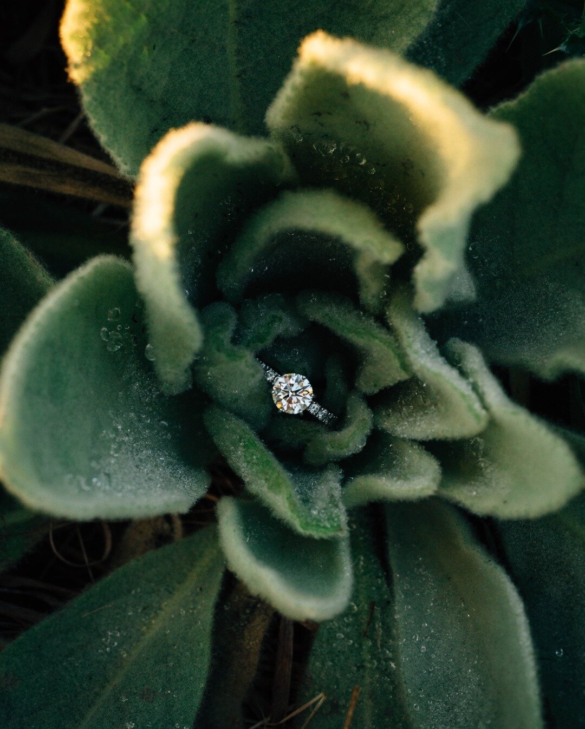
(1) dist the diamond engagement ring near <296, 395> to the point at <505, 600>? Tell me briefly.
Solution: Around 4.7 centimetres, point to point.
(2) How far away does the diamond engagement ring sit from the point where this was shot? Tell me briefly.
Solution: Roughly 17.5 centimetres from the viewpoint.
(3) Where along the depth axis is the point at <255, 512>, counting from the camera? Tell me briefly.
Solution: The depth is 17.1 centimetres.
